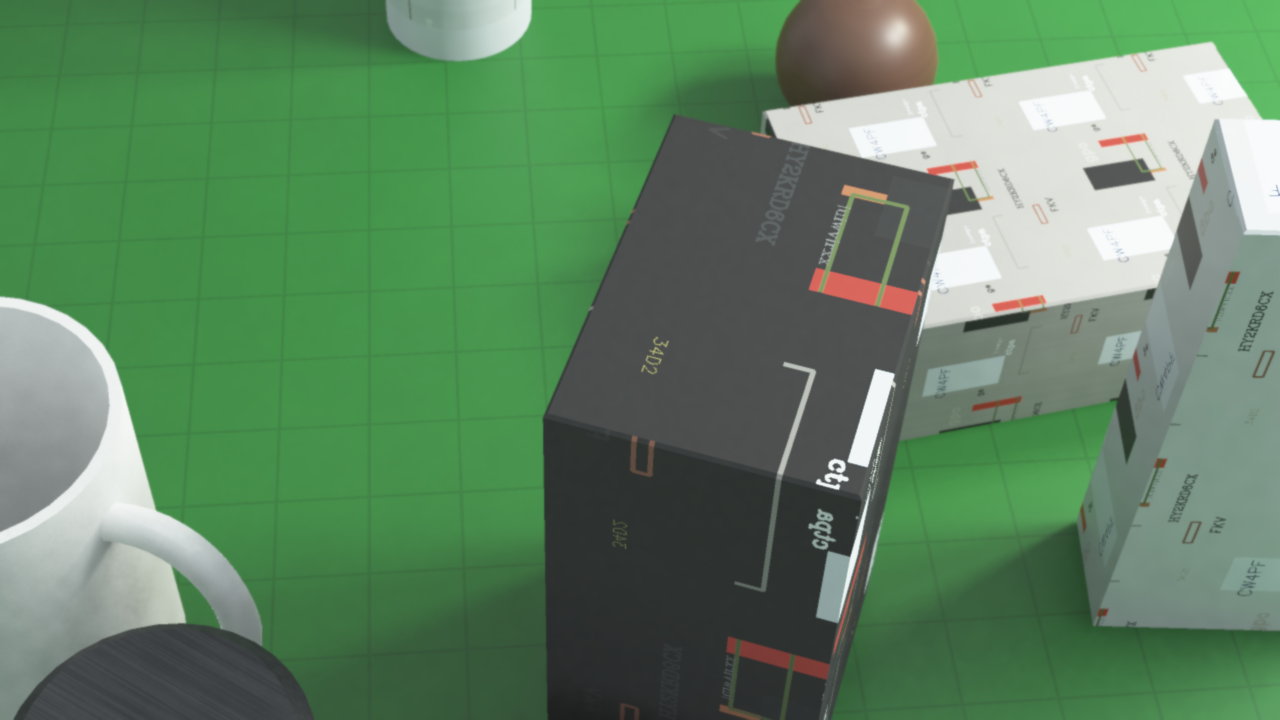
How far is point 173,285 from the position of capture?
0.654 m

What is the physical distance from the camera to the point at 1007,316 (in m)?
0.584

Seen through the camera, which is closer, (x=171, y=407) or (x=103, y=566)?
(x=103, y=566)

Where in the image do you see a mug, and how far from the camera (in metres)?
(93, 526), 0.480 metres

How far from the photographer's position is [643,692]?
0.477 meters

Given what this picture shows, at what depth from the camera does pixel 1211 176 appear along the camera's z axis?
475 millimetres

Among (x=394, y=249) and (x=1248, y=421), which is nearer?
(x=1248, y=421)

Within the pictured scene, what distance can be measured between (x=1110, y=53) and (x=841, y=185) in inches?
12.88

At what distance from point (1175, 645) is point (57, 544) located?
0.315 metres

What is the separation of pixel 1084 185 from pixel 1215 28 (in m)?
0.172

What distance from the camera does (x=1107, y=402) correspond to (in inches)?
24.93

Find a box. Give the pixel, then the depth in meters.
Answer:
(733, 430), 0.404 meters

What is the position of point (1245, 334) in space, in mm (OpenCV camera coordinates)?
(146, -6, 477)

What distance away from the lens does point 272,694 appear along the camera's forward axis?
0.419m

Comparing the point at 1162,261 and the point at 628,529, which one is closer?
the point at 628,529

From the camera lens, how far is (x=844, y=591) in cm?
42.3

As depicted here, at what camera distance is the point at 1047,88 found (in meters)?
0.645

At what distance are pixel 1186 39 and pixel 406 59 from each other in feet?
0.962

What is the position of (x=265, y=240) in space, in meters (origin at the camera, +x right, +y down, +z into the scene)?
(-0.127, -0.040, 0.668)
